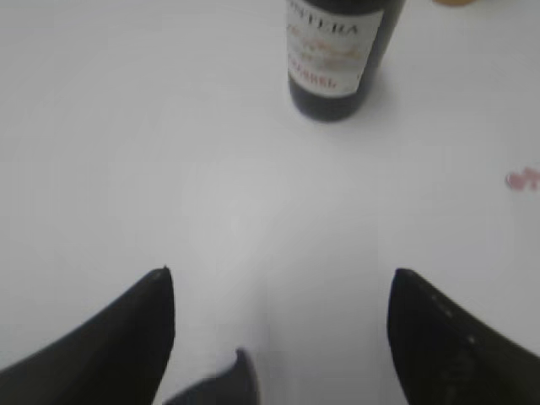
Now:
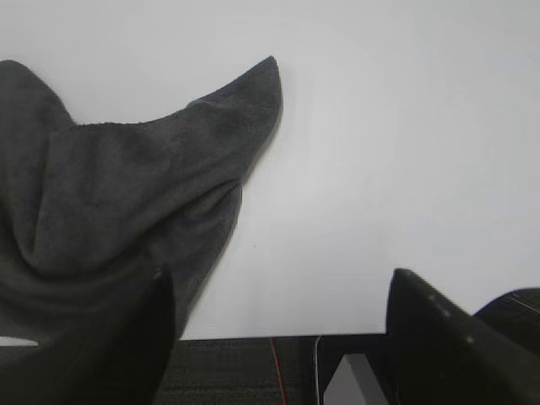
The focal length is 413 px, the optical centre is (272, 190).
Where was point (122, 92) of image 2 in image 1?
out of view
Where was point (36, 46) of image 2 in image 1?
out of view
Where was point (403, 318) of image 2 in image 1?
on the gripper
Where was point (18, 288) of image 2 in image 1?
out of view
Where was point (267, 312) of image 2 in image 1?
out of view
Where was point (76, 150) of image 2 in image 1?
out of view
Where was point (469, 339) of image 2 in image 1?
on the gripper
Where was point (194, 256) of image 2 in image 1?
out of view
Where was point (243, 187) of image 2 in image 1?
out of view
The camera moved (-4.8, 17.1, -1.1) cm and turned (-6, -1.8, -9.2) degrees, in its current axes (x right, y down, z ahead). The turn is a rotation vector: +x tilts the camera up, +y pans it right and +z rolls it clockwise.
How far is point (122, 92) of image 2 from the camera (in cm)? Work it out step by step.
In image 1: out of view, so can't triangulate
Depth ≈ 26.2 cm
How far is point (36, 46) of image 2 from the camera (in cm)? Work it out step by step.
In image 1: out of view, so can't triangulate
Depth ≈ 26.8 cm
